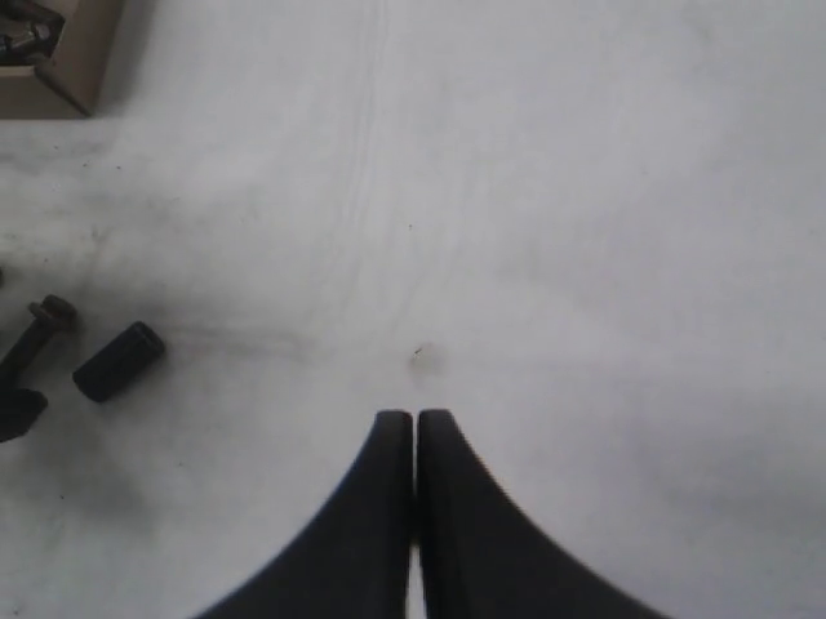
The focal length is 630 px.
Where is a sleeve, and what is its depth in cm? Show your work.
Position in the image: (120, 360)
Opposite edges: (105, 345), (134, 380)
Size in the image = √((134 − 105)² + (380 − 345)²) = 45 px
True size ≈ 1.9 cm
Depth = focal length × true size / size in the image = 630 × 1.9 / 45 = 26.6 cm
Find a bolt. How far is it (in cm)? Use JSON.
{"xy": [35, 326], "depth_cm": 28.2}
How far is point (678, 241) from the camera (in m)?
0.274
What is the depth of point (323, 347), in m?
0.276
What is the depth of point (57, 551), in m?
0.260
